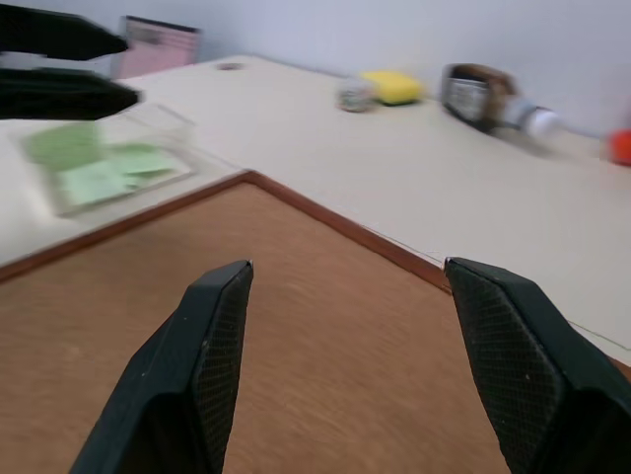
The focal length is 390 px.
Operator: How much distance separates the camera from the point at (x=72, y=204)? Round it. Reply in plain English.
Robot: The range from the camera to the point at (x=72, y=204) is 14 in.
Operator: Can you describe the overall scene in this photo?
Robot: Dark gripper fingers reach over a flat brown area with a reddish-brown border, surrounded by a white surface. A clear tray with pale green paper pieces sits at the left, and several blurry items, including a yellow object and a dark bottle-like container lying on its side, are near the back. A pale wall runs behind them.
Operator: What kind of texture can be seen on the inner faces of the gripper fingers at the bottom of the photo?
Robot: They have a fine, grid-like texture.
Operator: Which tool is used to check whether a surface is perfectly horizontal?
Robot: A spirit level
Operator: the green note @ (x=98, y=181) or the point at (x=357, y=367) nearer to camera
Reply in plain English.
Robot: When the green note @ (x=98, y=181) and the point at (x=357, y=367) are compared by distance to the camera, the closer is the point at (x=357, y=367).
